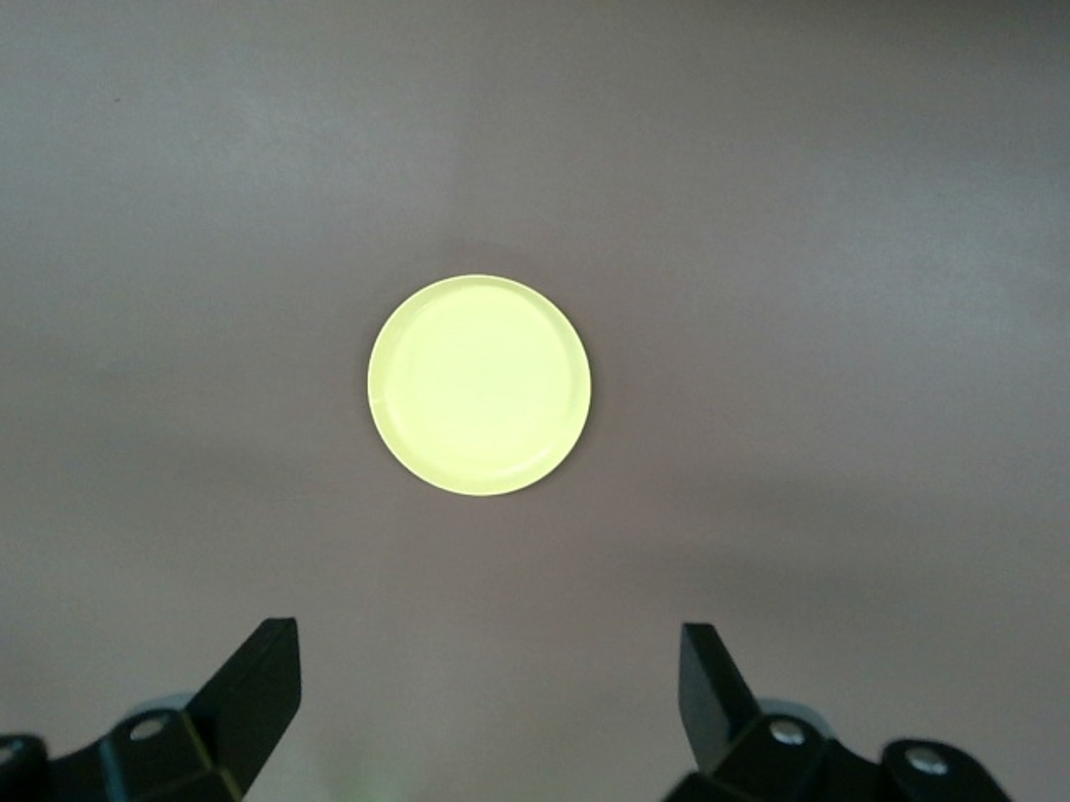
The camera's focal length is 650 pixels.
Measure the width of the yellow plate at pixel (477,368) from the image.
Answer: 18.5 cm
